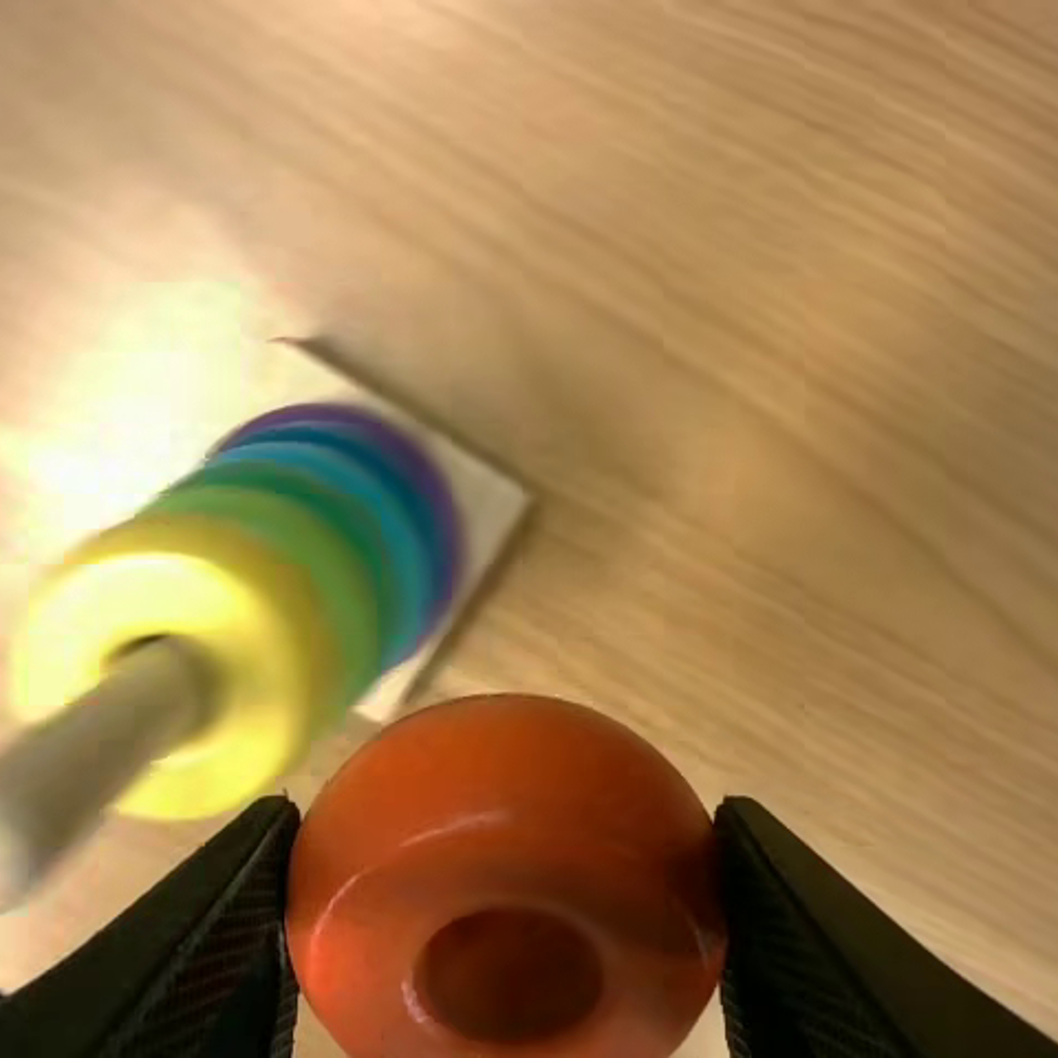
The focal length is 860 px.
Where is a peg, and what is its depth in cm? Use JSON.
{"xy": [91, 759], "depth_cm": 10.3}
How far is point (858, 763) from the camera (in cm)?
28.0
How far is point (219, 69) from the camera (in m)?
0.242
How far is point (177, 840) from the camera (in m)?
0.288
